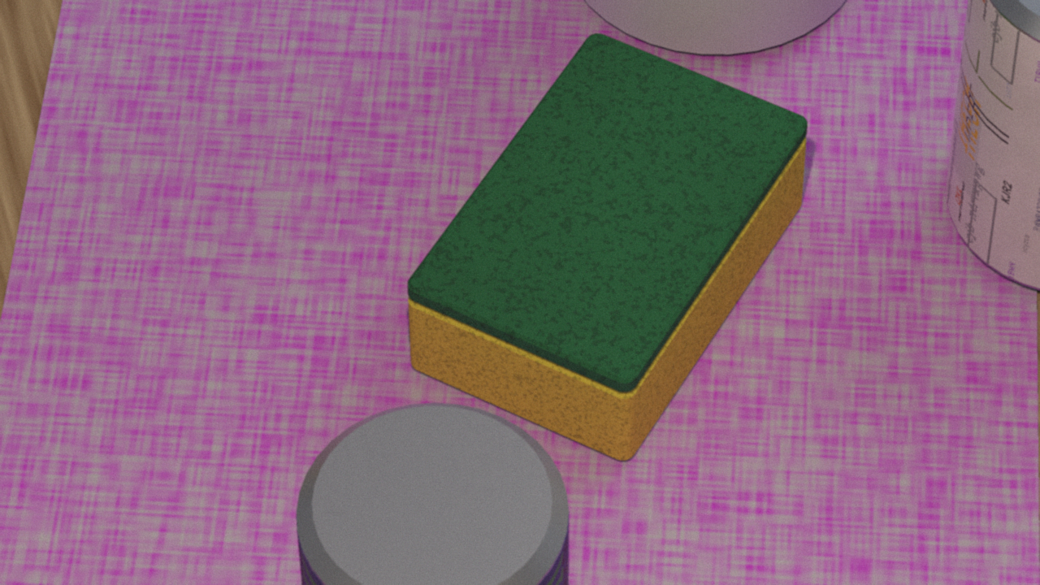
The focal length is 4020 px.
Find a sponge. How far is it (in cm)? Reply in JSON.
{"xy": [607, 244], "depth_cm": 112.8}
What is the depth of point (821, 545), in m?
1.11
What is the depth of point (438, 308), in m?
1.12
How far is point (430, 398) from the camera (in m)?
1.14
